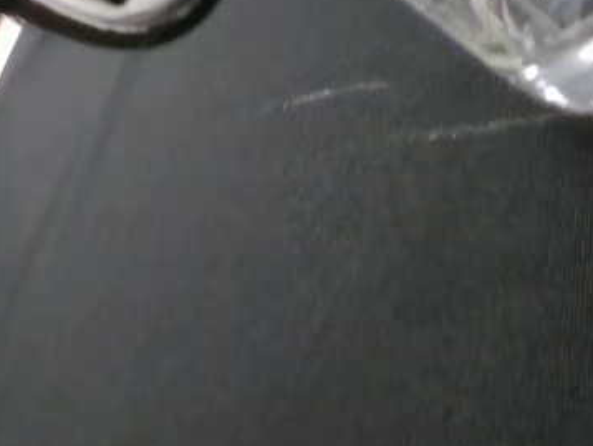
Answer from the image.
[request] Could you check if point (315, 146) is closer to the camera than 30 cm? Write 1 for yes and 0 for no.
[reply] 1
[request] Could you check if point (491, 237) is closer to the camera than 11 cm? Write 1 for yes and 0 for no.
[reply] 0
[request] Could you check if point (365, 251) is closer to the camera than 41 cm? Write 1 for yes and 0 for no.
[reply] 1
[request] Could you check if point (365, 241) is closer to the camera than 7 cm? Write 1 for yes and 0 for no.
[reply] 0
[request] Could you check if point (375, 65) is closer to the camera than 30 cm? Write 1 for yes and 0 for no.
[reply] 1
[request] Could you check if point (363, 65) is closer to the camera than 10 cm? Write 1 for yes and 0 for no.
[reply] 0
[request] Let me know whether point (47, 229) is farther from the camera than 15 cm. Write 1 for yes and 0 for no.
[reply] 1
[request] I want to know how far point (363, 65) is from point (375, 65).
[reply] That's roughly 0.5 cm.
